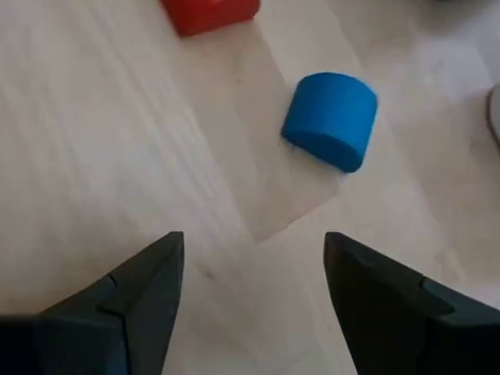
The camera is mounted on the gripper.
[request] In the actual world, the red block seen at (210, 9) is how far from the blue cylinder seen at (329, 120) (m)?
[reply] 0.062 m
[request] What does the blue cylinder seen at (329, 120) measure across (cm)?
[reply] 3.6 cm
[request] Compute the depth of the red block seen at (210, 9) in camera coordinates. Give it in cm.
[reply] 13.0 cm
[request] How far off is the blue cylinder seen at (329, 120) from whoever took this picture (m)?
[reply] 0.135 m
